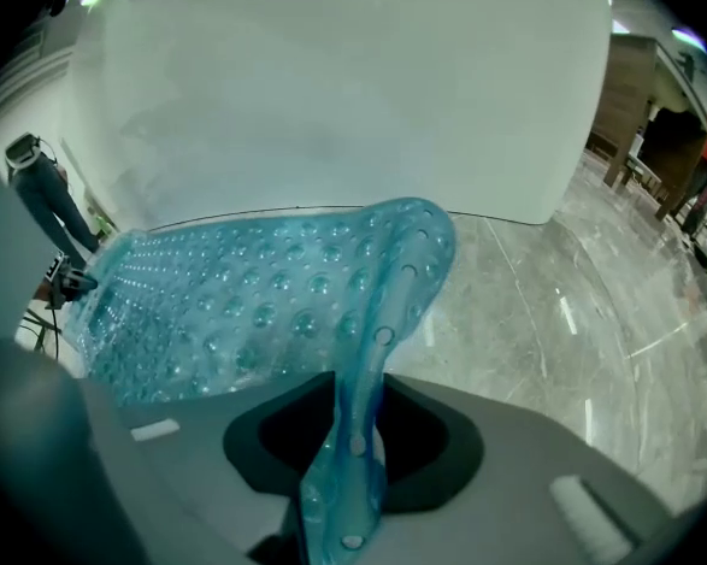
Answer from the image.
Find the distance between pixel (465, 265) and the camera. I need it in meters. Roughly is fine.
0.17 meters
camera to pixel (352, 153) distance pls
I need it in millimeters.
192 millimeters
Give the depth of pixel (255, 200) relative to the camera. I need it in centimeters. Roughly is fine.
27 centimeters
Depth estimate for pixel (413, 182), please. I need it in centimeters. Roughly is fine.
20 centimeters
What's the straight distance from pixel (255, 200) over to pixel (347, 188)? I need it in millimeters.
158 millimeters
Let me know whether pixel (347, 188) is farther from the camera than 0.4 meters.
No
